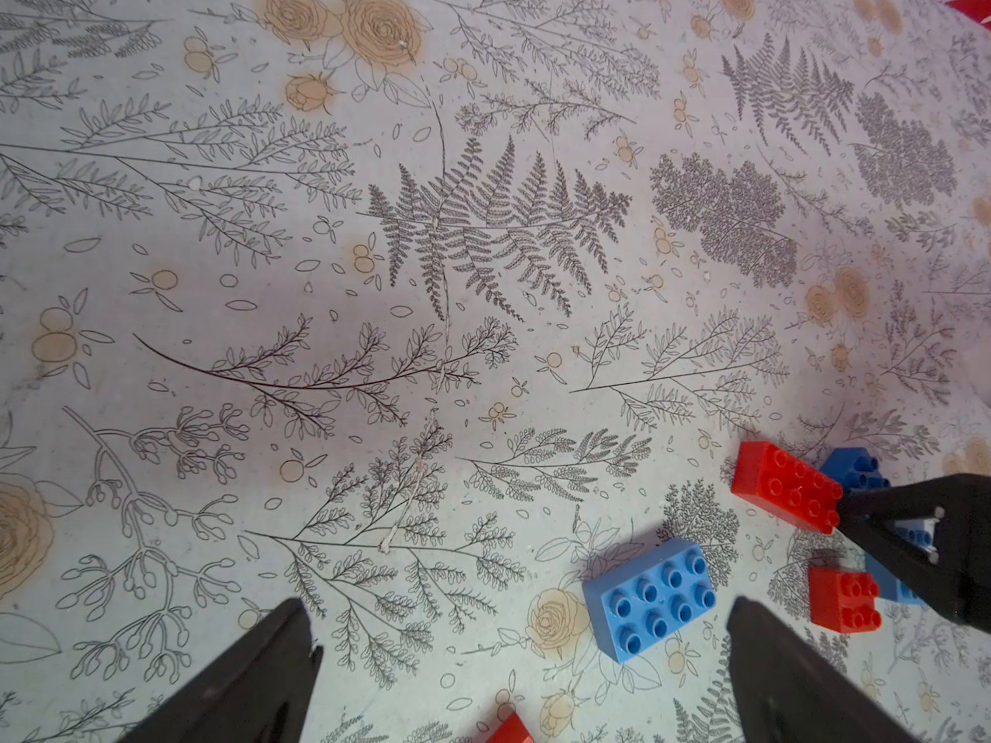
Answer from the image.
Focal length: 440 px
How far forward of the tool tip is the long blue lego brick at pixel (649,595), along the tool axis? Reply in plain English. The forward offset of the long blue lego brick at pixel (649,595) from the gripper's fingertips along the tool axis is 8.0 centimeters.
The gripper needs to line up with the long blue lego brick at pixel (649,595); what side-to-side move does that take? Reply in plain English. To line the gripper up with the long blue lego brick at pixel (649,595), it needs to move 6.0 centimeters to the right.
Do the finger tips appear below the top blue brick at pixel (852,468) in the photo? Yes.
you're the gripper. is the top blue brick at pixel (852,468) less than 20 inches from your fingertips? yes
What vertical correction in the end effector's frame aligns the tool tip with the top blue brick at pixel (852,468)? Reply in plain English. The up/down offset of the top blue brick at pixel (852,468) from the tool axis, in the gripper's frame, is 9.6 centimeters down.
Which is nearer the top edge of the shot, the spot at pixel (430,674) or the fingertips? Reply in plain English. The fingertips are closer to the top edge than the spot at pixel (430,674).
